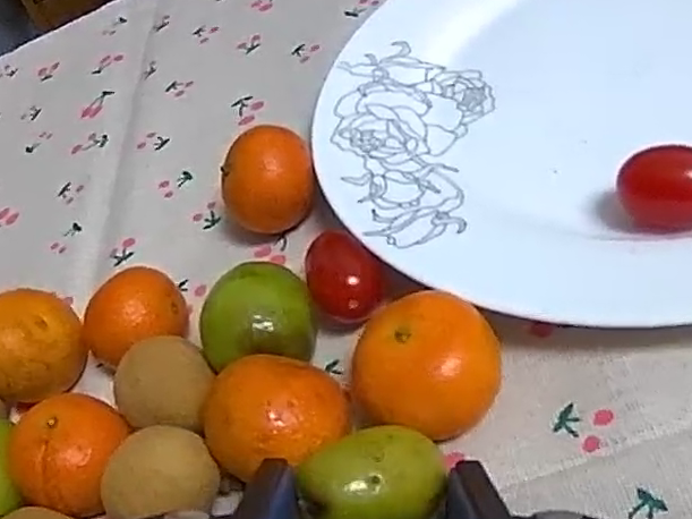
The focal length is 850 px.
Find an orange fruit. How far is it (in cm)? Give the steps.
Position in the image: (425, 357)
Edge pixels: (356, 341), (500, 384)
Size in pixels = √((500 − 356)² + (384 − 341)²) = 150 px
True size ≈ 3.2 cm
Depth = focal length × true size / size in pixels = 850 × 3.2 / 150 = 18.1 cm
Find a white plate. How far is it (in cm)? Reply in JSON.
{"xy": [481, 111], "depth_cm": 24.8}
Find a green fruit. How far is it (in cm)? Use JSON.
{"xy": [375, 484], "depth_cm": 15.6}
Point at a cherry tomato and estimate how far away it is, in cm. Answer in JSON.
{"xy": [671, 188], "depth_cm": 18.3}
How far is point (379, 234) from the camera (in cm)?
21.1
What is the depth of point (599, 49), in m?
0.250
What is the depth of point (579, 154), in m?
0.222
